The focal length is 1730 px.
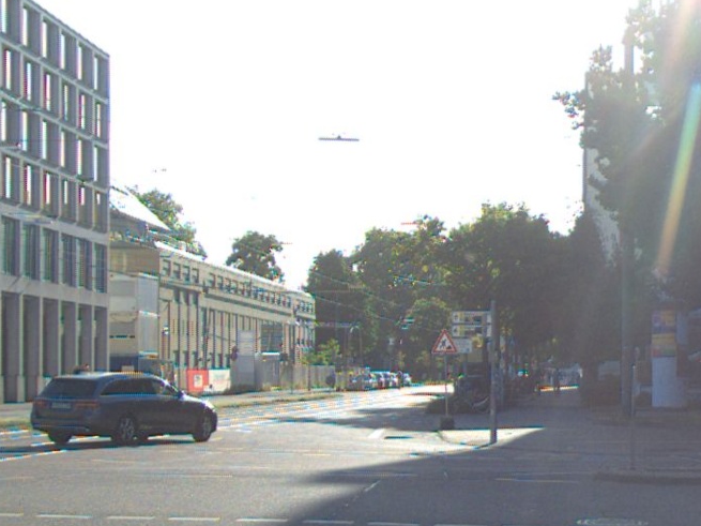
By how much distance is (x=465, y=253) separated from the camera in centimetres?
7671

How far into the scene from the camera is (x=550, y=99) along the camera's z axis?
52.4 metres

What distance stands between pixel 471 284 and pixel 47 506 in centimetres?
5914

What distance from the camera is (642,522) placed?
60.7 ft

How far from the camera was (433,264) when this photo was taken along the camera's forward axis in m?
79.2

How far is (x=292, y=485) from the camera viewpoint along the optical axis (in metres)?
23.8

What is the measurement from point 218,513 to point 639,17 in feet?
114

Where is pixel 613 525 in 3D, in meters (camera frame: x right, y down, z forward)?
(2.77, 2.65, 18.13)

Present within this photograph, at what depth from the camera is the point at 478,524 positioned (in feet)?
60.1

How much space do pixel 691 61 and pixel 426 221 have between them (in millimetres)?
32049

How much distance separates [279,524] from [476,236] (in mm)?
61189

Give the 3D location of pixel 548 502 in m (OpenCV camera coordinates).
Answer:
(2.38, 2.77, 20.83)

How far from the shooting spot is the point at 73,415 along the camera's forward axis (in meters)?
36.9

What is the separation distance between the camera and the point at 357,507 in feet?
66.9

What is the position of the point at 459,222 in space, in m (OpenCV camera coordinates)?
(4.92, -1.79, 78.96)

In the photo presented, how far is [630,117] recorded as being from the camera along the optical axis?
155ft

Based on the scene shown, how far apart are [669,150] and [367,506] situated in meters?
29.0
